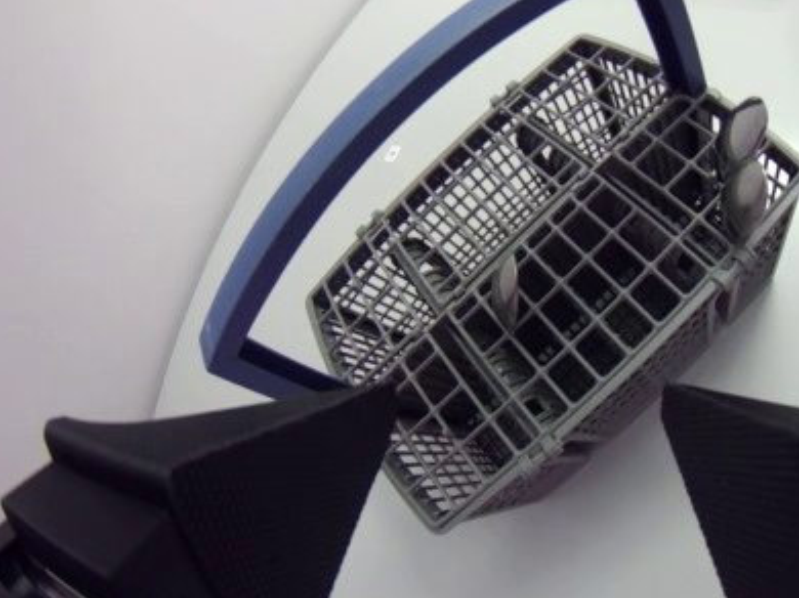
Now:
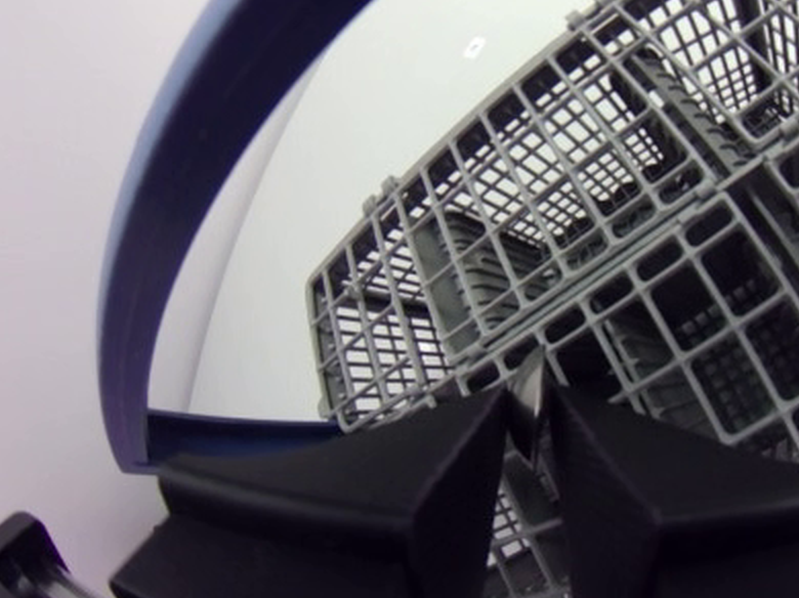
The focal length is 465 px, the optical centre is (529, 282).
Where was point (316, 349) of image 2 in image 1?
[321, 340]
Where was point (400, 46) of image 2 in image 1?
hidden
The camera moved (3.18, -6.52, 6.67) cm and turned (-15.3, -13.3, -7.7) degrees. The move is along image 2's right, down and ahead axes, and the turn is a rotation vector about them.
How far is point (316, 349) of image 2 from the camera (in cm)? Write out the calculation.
Same point in image 1: (321, 340)
Lens distortion: too large to triangulate
Estimated depth: about 16.5 cm
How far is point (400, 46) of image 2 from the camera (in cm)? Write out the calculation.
Same point in image 1: hidden, so can't triangulate
Estimated depth: about 39.0 cm
